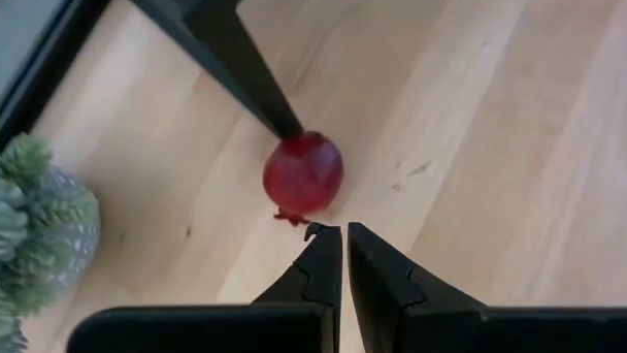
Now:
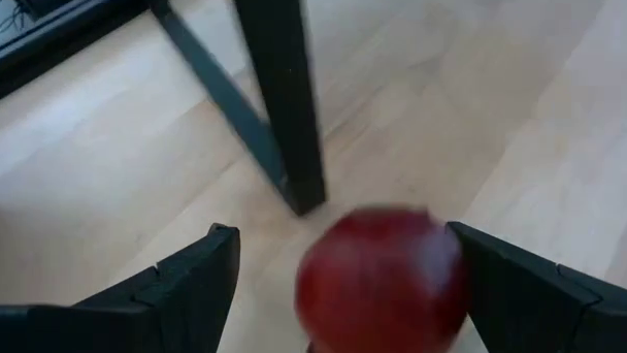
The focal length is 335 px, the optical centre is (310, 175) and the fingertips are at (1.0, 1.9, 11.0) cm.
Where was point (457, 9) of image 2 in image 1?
out of view
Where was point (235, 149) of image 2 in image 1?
[237, 106]
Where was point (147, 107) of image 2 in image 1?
[161, 88]
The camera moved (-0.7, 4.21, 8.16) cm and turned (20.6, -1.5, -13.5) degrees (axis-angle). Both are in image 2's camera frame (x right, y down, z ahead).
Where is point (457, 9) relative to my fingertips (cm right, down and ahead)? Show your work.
In image 1: out of view, so can't triangulate
Depth by eye ≈ 21.1 cm
Right of the camera ≈ 9.4 cm
Down from the camera ≈ -10.6 cm
Offset = (right, down, depth) - fingertips = (9.4, -10.6, 21.1) - (1.0, 1.9, 11.0) = (8.4, -12.5, 10.1) cm
Is that point where the fingertips would close? no
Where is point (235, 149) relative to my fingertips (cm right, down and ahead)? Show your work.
In image 1: (237, 106)
Lens distortion: small
Without the rotation = (237, 106) rotated by (-20.6, 1.5, 13.5) degrees = (251, 213)
Disparity in y = 213 - 149 = 64 px
Pixels from centre = 213 - 175 = 38 px
Depth = (focal length × move down - pixels from centre × move ahead) / disparity = (335 × 4.21 - 38 × 8.16) / 64 = (1410.35 - 310.08) / 64 = 1100.27 / 64 = 17.2 cm
Right of the camera = (x - centre x) × depth / focal length = (235 - 310) × 17.2 / 335 = -3.9 cm
Down from the camera = (y - centre y) × depth / focal length = (149 - 175) × 17.2 / 335 = -1.3 cm
Offset = (right, down, depth) - fingertips = (-3.9, -1.3, 17.2) - (1.0, 1.9, 11.0) = (-4.9, -3.2, 6.2) cm
Is that point where the fingertips would close? no
